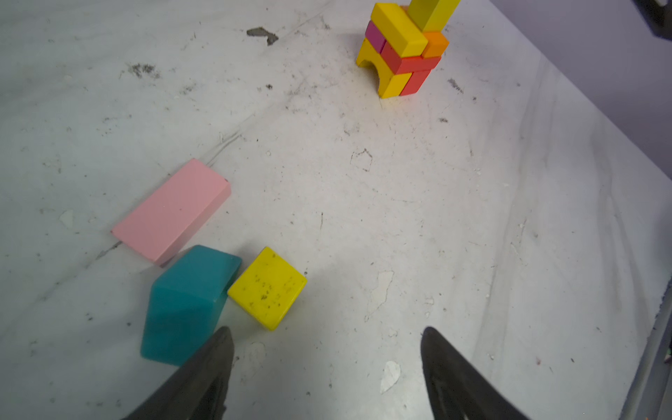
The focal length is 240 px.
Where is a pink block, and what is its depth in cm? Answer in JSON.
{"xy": [164, 222], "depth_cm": 13.5}
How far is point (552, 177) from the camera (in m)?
0.300
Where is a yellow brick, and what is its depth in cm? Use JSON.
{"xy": [432, 19], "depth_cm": 22.4}
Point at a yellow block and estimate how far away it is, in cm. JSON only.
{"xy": [264, 291], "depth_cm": 12.1}
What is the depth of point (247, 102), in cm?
20.8
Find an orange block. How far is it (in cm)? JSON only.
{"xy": [437, 42], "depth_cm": 23.4}
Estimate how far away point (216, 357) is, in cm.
8.0
